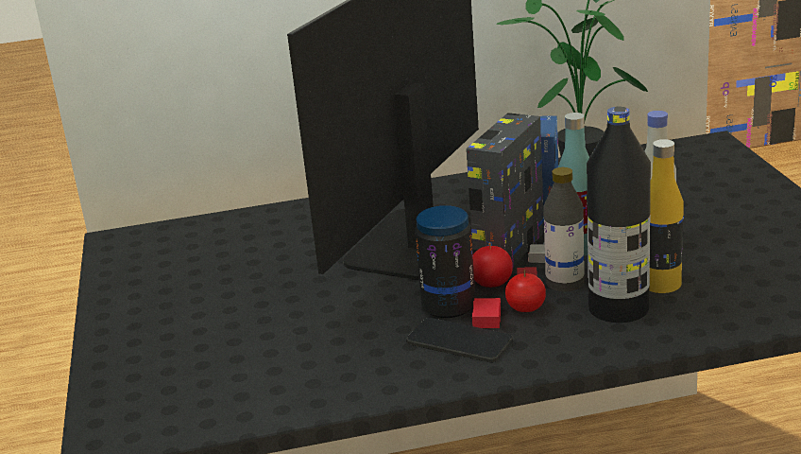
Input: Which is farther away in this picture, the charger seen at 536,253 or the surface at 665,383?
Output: It would be the surface at 665,383.
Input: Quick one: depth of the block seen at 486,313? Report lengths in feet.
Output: 5.5 feet from the camera.
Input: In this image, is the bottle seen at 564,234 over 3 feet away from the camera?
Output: Yes.
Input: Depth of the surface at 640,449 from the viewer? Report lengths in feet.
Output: 8.3 feet.
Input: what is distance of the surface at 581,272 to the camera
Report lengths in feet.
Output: That's 5.8 feet.
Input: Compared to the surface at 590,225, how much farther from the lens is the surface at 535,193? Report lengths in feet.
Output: Around 0.8 feet, I think.
